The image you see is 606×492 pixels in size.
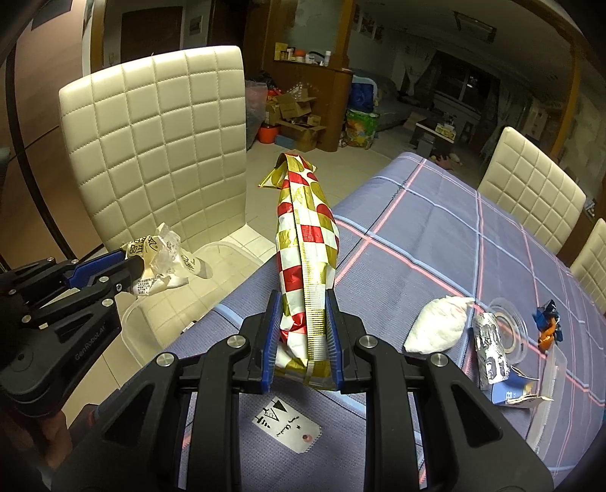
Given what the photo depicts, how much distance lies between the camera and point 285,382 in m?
0.14

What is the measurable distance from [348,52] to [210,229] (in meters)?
3.80

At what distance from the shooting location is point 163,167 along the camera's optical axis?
385mm

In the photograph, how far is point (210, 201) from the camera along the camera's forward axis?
53.1 cm

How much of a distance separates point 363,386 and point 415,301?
0.17 m

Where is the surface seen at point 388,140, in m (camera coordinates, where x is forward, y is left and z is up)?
(2.893, -1.206, 1.440)

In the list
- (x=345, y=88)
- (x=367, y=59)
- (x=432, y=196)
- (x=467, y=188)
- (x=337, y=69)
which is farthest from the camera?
(x=367, y=59)

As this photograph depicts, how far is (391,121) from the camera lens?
317.2 cm

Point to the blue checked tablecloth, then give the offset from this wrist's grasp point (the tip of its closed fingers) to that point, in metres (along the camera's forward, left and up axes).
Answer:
(436, 235), offset (0.157, -0.184, 0.047)

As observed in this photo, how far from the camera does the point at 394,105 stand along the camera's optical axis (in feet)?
11.80

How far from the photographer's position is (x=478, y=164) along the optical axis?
332.8cm

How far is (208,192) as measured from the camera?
1.675 feet

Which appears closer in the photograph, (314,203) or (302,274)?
(302,274)

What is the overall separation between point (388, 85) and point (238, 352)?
18.307 feet

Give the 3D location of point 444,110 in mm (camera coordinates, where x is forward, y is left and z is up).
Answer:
(4212, -3447, 3208)

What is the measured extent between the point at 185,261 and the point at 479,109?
249.28 inches

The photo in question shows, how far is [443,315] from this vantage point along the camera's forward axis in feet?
0.56

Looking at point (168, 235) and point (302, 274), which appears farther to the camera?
point (168, 235)
